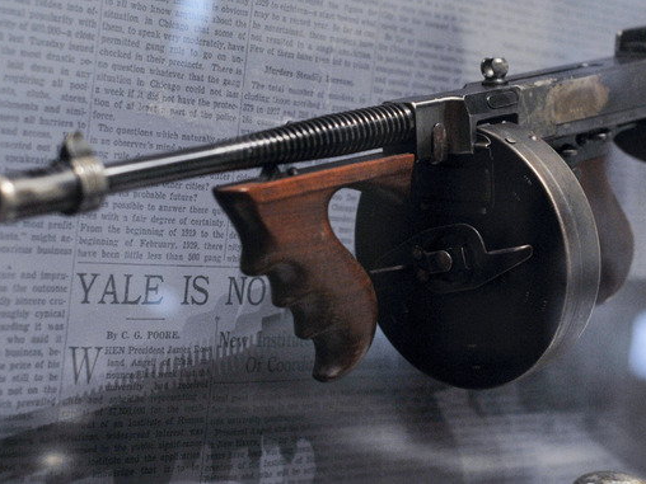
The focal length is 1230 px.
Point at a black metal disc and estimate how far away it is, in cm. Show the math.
Location: (504, 222)
Edge pixels: (425, 372), (542, 141)
Apparent size = sqrt((542 - 425)^2 + (372 - 141)^2) = 259 px
Real size: about 17.4 cm
Depth = focal length * real size / apparent size = 1230 * 17.4 / 259 = 82.6 cm
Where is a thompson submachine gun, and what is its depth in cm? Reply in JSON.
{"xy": [483, 202], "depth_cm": 82.0}
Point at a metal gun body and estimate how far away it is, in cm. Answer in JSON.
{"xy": [399, 127], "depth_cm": 80.5}
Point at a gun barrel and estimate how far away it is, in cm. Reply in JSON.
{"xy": [183, 164], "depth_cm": 72.3}
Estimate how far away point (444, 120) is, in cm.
82.6
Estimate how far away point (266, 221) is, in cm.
74.6
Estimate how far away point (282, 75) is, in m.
0.897
